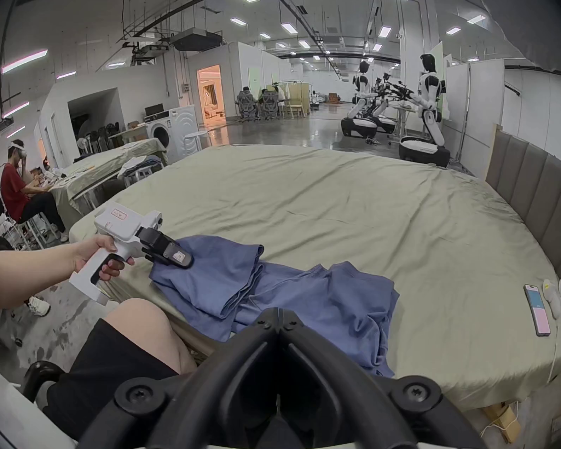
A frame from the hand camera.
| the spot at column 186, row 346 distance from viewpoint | 35.3 cm. |
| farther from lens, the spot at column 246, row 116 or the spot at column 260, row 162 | The spot at column 246, row 116. |
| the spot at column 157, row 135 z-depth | 248.5 cm. |
